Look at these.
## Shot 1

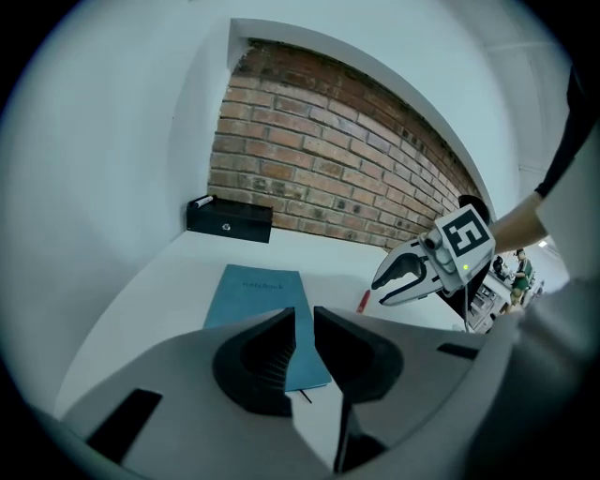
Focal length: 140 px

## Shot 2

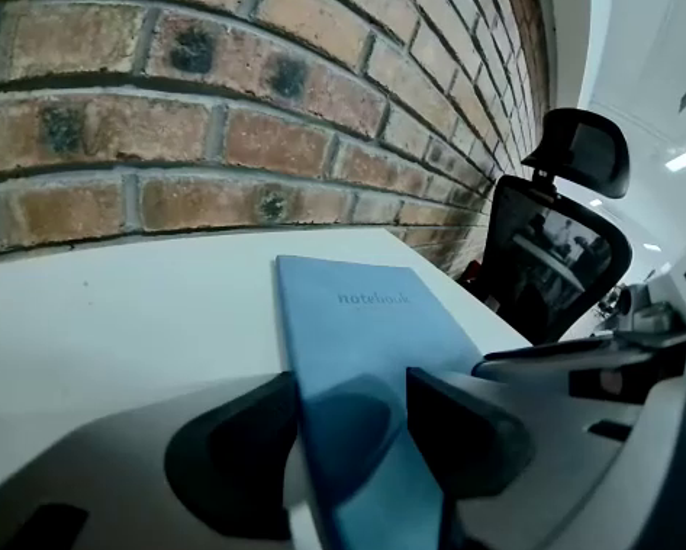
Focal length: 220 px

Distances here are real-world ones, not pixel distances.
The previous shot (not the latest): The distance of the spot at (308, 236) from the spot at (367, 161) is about 38.6 cm.
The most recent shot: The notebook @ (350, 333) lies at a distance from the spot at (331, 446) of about 6.1 cm.
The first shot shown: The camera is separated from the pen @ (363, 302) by 26.9 cm.
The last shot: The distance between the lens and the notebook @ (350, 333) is 12.8 cm.
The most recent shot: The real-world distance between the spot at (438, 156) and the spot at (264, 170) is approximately 31.6 cm.
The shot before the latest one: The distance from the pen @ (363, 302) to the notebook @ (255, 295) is 21.6 cm.
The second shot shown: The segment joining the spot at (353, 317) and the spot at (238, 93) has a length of 18.7 cm.
